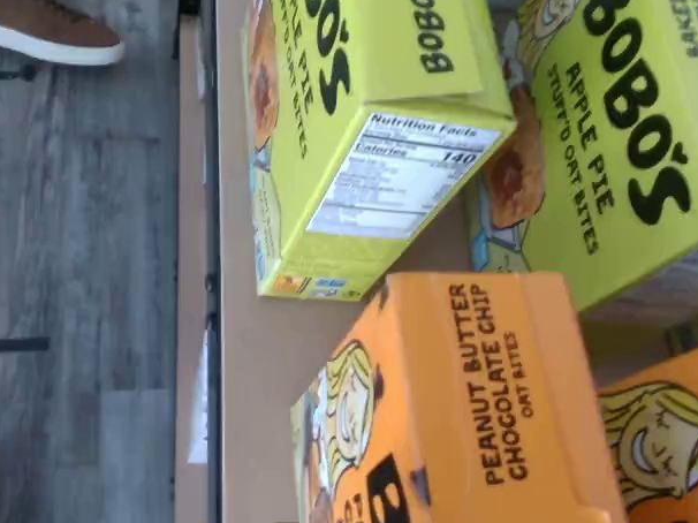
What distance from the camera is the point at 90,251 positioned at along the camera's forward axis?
105.7 cm

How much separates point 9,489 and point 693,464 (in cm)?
90.6

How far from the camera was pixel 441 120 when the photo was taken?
19.7 centimetres

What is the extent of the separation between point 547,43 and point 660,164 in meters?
0.094

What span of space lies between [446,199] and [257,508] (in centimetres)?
14.6

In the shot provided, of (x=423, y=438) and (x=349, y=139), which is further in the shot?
(x=349, y=139)

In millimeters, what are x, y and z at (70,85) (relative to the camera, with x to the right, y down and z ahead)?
(-462, -292, 1170)

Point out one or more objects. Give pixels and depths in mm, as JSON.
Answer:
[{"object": "orange box", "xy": [484, 406], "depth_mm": 158}, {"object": "lime-green apple pie box", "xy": [357, 128], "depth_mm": 199}, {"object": "top shelf", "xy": [247, 358], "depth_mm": 305}]

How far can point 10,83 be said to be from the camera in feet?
3.759

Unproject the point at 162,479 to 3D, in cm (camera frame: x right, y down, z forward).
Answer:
(-25.2, 29.6, 94.7)

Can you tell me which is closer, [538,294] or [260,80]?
[538,294]

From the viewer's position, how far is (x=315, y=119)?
231 mm

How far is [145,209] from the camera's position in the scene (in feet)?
3.634

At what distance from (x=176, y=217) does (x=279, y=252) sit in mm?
874

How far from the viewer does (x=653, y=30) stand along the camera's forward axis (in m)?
0.237

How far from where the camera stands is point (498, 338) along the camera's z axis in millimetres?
166

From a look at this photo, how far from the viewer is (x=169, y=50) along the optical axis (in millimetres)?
1247

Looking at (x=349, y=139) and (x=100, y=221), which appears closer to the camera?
(x=349, y=139)
